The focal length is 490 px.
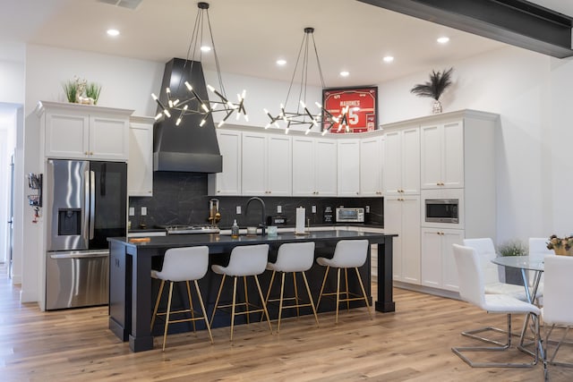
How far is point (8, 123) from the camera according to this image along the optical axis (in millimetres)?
9820

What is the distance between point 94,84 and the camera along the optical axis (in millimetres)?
6621

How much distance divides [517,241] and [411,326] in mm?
2188

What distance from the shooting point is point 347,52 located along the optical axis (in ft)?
21.8

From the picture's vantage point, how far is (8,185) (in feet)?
30.9

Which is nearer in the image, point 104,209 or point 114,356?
point 114,356

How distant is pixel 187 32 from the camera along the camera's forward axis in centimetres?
589

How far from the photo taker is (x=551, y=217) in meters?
5.95

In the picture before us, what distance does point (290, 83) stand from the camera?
8.31 m

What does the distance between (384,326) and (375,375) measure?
1.44m

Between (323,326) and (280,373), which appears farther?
(323,326)

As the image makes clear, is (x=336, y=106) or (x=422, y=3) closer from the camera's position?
(x=422, y=3)

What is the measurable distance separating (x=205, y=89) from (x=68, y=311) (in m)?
3.49

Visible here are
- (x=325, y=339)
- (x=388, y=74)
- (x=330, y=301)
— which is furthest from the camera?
(x=388, y=74)

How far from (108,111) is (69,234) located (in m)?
1.59

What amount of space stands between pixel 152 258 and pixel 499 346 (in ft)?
10.9

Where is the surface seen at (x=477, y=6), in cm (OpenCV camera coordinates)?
(181, -175, 466)

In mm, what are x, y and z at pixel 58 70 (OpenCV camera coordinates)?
(-3012, -1598, 6496)

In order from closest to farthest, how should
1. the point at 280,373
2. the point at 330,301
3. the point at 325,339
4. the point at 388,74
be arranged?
the point at 280,373 → the point at 325,339 → the point at 330,301 → the point at 388,74

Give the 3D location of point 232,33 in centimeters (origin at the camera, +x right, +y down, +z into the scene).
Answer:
(-65, -190, 593)

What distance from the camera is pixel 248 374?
3.64 meters

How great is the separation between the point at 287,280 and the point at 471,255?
86.6 inches

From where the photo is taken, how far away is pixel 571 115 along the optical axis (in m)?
5.54
